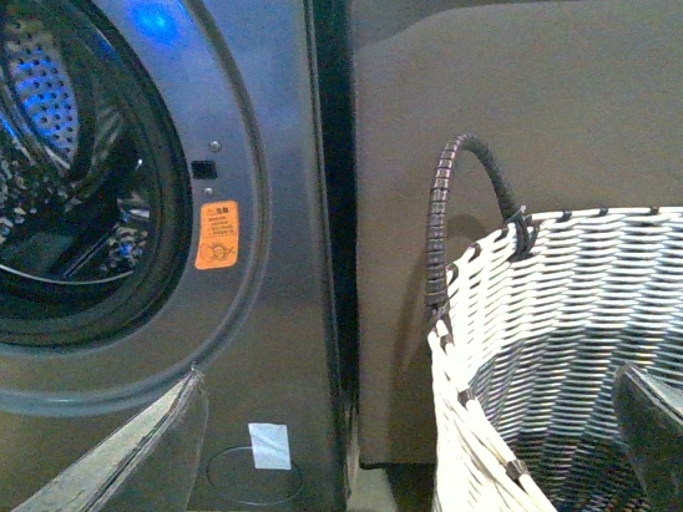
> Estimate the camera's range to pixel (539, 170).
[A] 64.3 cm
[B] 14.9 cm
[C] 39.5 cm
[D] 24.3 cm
C
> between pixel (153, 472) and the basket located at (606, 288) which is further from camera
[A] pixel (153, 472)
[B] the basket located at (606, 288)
B
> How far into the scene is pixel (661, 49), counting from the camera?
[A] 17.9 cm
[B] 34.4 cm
B
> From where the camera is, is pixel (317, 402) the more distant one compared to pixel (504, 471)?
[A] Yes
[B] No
A
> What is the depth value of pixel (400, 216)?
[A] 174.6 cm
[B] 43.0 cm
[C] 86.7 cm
B
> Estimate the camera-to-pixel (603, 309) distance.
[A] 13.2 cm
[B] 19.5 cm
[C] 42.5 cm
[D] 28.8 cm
C
